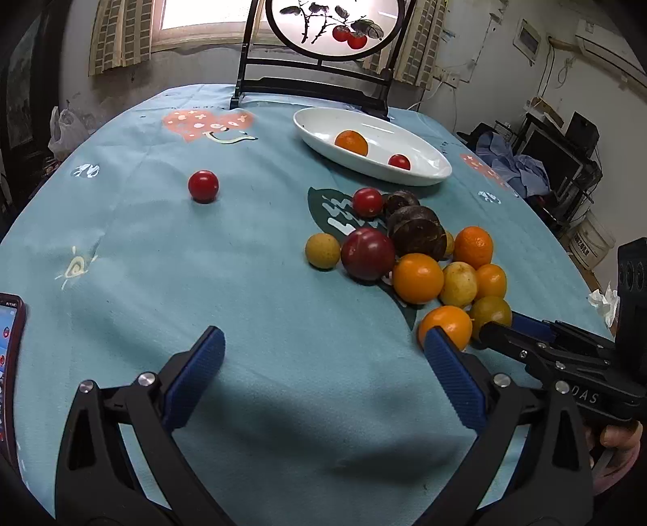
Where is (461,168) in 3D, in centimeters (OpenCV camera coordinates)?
(27.1, -17.3, 41.2)

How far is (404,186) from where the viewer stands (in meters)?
0.309

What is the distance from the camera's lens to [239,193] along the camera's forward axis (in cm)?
22.3

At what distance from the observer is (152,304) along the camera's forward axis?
0.129m

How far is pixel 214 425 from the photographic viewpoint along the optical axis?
3.68 inches

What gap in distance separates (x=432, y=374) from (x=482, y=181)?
427 mm

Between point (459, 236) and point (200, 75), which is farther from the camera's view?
point (200, 75)

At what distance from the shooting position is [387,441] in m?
0.104

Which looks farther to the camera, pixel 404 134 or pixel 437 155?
pixel 404 134

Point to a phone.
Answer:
(10, 364)

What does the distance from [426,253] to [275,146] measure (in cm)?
23.7

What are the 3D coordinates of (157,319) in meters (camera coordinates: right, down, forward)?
(-0.101, 0.038, 0.123)

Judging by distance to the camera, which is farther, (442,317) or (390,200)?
(390,200)

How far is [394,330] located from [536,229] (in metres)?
0.423

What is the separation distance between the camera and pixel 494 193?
0.378 meters

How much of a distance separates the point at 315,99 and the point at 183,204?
20.96 inches

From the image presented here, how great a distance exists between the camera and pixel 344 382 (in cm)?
12.8

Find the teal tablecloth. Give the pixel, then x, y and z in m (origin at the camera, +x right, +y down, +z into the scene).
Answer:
(162, 251), at (-0.121, -0.004, 0.159)

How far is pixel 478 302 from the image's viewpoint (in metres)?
0.162

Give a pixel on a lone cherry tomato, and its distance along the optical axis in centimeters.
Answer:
(203, 185), 19.7 centimeters
